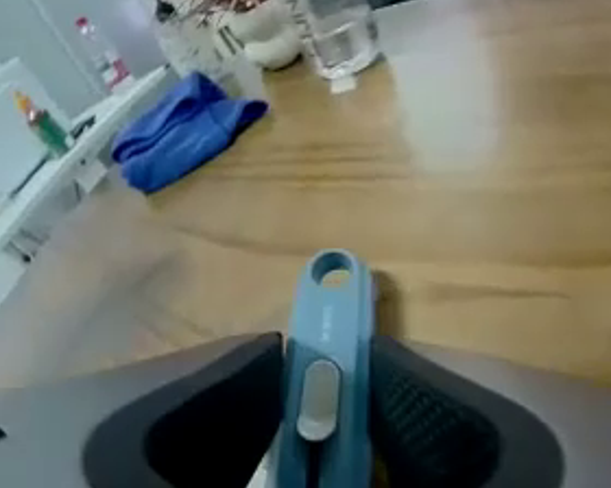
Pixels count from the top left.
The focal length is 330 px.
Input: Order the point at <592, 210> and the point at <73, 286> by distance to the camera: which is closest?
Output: The point at <592, 210>.
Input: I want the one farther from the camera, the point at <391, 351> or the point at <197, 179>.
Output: The point at <197, 179>.
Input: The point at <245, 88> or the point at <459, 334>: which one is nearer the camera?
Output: The point at <459, 334>.
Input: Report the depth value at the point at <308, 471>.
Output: ~100 millimetres.
